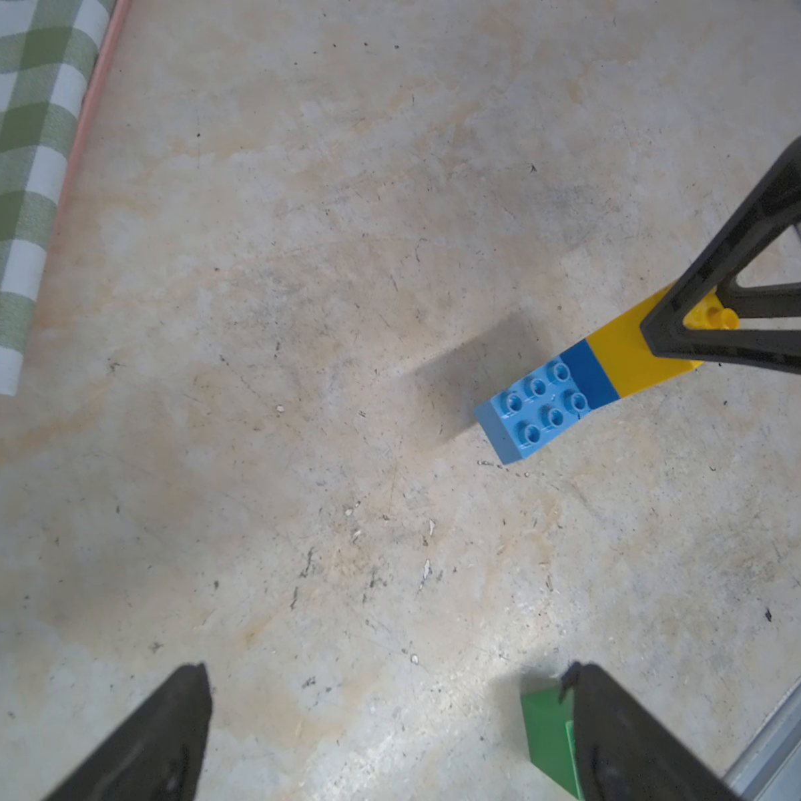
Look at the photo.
Where is the light blue brick left-right relative to the gripper fingers, and how far?
[1] left by 0.071 m
[2] right by 0.071 m
[2] right by 0.071 m
If the end effector travels 0.23 m straight along where it's pointed, does it stop short of the light blue brick?
[1] Yes
[2] No
[2] No
